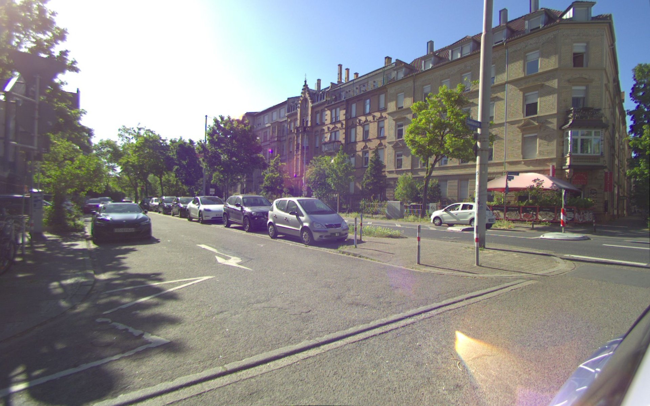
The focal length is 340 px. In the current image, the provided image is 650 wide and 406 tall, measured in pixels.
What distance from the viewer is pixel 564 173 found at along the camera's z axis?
27309mm

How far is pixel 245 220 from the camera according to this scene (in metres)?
15.5

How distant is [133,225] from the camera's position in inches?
481

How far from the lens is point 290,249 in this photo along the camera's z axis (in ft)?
33.8

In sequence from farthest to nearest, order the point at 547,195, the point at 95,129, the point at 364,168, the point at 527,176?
the point at 364,168, the point at 527,176, the point at 547,195, the point at 95,129

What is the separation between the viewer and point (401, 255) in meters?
8.90

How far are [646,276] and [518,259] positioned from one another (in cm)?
223

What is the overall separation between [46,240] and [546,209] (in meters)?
27.4

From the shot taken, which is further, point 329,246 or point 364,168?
point 364,168

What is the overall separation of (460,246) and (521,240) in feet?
11.6

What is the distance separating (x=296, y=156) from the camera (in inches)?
2267

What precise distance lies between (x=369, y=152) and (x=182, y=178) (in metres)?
23.5

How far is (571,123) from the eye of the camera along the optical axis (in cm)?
2645

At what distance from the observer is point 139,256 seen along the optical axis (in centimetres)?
895

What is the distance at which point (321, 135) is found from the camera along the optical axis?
179 ft

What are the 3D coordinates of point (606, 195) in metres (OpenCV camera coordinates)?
(24.91, -0.30, 29.33)

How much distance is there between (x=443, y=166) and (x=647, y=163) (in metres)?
16.0

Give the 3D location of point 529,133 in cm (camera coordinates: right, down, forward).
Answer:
(1828, -550, 2936)

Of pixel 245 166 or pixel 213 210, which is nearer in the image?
pixel 213 210

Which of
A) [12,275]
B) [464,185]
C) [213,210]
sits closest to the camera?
[12,275]

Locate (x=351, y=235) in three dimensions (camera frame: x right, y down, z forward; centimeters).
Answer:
(114, 132, 1254)

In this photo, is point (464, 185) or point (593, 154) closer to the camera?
point (593, 154)

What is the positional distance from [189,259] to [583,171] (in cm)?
3102
